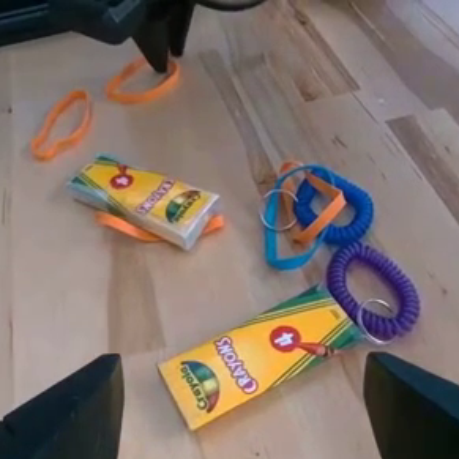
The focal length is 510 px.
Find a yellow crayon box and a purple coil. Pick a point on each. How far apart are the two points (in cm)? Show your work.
Yellow crayon box: at (253, 357), depth ≈ 24.8 cm
Purple coil: at (387, 328), depth ≈ 25.7 cm
Difference across the image ≈ 7.0 cm
Depth difference = 25.7 - 24.8 = 0.9 cm
Distance = √(difference across the image² + depth difference²) = √(7.0² + 0.9²) = 7.1 cm
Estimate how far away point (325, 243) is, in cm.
29.9
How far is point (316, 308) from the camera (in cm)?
26.1
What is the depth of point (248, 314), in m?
0.277
